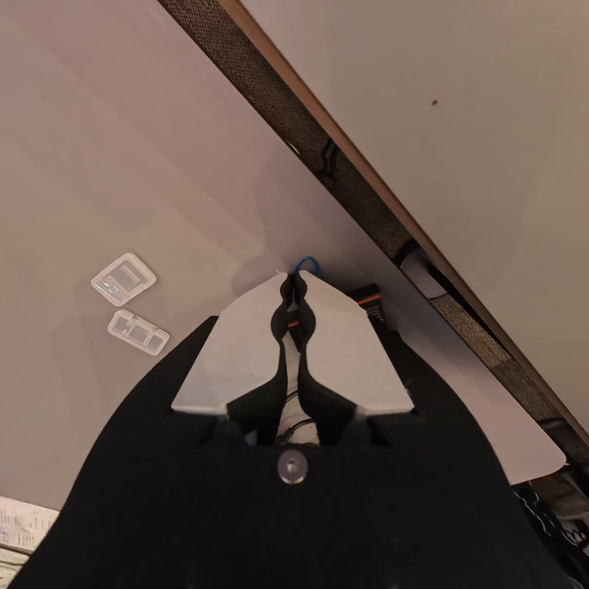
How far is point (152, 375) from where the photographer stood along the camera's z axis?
72 mm

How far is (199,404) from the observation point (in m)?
0.06

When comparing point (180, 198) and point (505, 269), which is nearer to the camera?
point (505, 269)

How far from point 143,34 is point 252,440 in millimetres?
234

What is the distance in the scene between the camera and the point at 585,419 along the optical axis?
0.11 metres

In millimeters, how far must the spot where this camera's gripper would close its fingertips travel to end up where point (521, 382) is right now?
1100

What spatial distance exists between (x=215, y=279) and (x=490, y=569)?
14.3 cm

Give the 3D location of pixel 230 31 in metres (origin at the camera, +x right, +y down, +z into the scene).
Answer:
(-0.029, -0.118, 0.111)

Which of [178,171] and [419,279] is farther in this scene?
[419,279]

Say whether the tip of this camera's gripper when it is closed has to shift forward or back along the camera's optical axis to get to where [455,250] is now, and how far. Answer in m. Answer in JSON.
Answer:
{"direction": "back", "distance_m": 0.068}

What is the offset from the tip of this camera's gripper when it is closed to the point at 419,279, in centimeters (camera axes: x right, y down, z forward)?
(39.3, -3.7, 63.6)

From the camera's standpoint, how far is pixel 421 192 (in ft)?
0.22

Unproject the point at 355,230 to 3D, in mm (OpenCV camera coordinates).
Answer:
(32, -34, 130)

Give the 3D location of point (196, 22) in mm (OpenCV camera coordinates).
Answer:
(-38, -104, 95)

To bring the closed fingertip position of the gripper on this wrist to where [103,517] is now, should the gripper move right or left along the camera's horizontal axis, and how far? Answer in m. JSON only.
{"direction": "left", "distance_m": 0.033}

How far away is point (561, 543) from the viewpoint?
100.5 centimetres

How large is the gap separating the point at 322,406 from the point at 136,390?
0.169ft

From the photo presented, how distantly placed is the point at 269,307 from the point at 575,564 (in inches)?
66.18

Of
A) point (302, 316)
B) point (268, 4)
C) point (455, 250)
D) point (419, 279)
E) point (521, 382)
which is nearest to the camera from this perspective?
point (268, 4)

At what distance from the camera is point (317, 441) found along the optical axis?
225 millimetres

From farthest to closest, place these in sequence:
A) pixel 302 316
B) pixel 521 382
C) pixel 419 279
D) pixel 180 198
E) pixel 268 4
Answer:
1. pixel 521 382
2. pixel 419 279
3. pixel 180 198
4. pixel 302 316
5. pixel 268 4

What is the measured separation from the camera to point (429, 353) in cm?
16.6

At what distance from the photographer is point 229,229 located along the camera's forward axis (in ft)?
0.43

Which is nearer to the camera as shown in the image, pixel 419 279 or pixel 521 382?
pixel 419 279

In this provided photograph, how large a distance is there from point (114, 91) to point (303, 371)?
0.14 m

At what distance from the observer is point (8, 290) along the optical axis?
0.520ft
